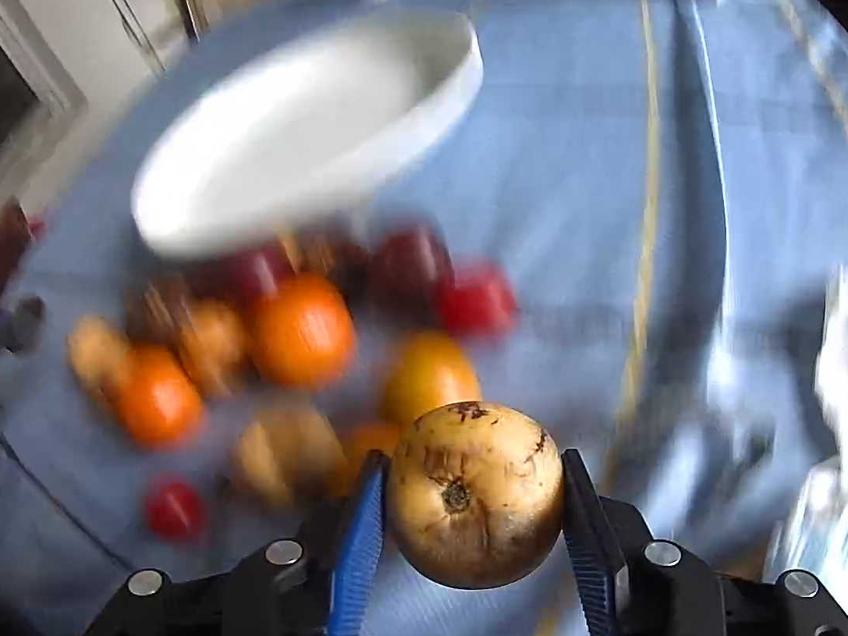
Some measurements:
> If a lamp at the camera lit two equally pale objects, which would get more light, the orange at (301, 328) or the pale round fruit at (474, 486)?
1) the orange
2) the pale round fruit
2) the pale round fruit
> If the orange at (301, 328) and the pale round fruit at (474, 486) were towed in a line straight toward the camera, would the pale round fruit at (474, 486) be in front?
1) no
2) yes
2) yes
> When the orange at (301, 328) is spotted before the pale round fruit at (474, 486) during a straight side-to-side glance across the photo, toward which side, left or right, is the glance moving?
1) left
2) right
2) right
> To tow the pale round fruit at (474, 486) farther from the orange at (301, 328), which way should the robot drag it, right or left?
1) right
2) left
1) right
